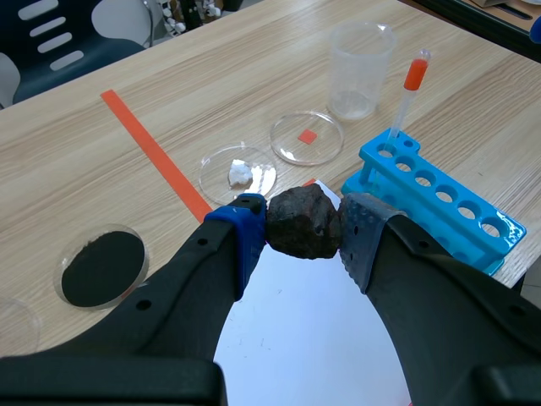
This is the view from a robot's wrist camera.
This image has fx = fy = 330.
As the crow flies, the white paper sheet seen at 313,339 to the mineral seen at 303,218 is twenty centimetres.
A grasp on the mineral seen at 303,218 requires a jaw opening of about three centimetres.
